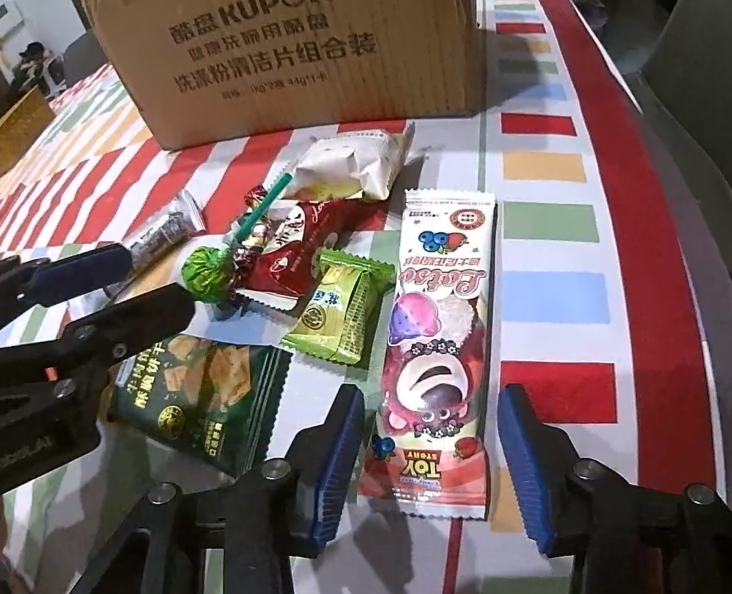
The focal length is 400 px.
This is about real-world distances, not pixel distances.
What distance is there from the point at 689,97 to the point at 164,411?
76.3cm

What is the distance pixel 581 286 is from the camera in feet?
0.442

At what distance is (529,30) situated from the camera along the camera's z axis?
25.3 centimetres

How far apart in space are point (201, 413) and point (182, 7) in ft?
0.668

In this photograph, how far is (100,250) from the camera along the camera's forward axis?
15.8 cm

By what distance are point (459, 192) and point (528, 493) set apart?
12.7cm

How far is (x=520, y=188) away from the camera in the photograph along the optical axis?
16.6 cm

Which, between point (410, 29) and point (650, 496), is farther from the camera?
point (410, 29)

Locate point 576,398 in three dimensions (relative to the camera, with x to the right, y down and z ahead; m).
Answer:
(0.068, 0.034, 0.116)

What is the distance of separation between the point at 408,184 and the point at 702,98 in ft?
1.967

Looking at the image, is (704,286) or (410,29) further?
(410,29)

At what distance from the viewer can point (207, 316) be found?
17.4cm

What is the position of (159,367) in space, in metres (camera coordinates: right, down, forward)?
(-0.089, 0.030, 0.152)

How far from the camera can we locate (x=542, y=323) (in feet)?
0.433

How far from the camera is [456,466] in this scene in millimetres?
109

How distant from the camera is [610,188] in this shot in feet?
0.502

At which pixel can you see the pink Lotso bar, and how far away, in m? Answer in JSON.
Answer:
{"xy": [435, 332], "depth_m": 0.130}

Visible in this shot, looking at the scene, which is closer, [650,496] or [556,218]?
[650,496]
